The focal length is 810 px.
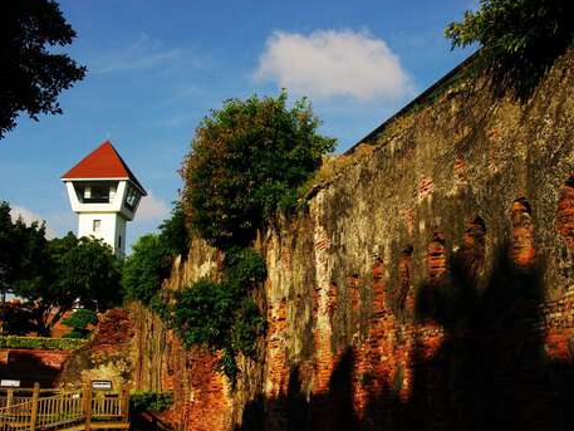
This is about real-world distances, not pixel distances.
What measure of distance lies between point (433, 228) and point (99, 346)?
2302cm

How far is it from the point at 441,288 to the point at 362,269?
2.64 meters

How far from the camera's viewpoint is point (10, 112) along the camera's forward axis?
11.1 m

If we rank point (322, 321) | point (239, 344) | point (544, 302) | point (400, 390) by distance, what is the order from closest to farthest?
point (544, 302) < point (400, 390) < point (322, 321) < point (239, 344)

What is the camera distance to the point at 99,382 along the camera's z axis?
2087 cm

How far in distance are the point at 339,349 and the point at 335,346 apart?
164mm

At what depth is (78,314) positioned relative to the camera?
175 ft

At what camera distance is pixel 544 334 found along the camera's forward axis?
791 cm

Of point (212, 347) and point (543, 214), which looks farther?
point (212, 347)

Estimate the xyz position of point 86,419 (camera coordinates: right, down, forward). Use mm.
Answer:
(-5117, 5184, 20683)

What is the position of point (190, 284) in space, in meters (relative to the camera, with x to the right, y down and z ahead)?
(-2.69, 1.93, 22.64)

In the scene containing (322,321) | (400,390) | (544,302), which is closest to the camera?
(544,302)

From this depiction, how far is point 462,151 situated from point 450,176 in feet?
1.29

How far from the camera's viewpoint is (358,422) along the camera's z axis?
12098 mm

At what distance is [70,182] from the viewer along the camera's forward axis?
66.7m

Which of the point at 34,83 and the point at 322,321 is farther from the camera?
the point at 322,321

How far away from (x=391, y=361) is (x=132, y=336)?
21577mm

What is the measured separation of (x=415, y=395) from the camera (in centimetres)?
1050

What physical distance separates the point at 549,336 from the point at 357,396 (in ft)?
16.2

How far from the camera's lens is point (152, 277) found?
2708 cm

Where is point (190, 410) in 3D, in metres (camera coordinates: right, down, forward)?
(-2.60, 5.25, 21.79)

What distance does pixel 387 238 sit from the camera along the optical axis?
39.0 ft

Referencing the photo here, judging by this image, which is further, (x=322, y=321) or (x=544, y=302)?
(x=322, y=321)
